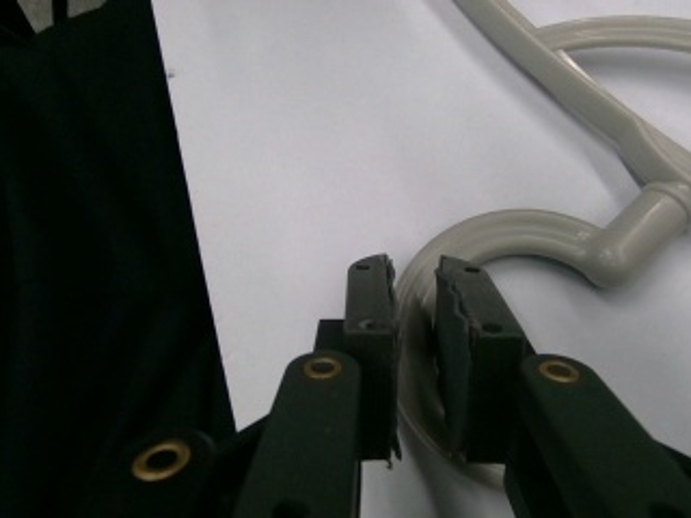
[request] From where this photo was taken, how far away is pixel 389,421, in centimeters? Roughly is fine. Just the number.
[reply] 7
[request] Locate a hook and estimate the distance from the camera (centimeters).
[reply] 497,244, 10 centimeters
